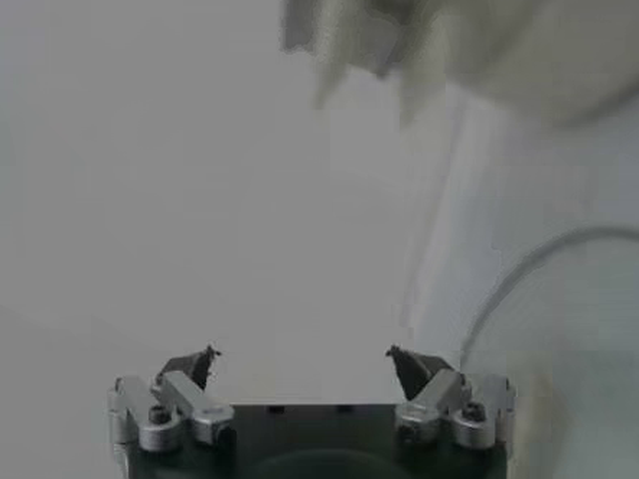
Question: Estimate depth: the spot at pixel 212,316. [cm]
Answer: 59.2 cm from the camera.

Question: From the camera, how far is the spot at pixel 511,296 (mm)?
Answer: 361 mm.

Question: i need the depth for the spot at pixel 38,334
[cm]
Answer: I'd estimate 54.7 cm.

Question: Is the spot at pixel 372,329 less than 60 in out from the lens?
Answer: yes

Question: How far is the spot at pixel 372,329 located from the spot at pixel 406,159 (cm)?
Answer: It comes to 22.3 cm.

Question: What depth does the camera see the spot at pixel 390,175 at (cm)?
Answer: It's about 61.3 cm away.

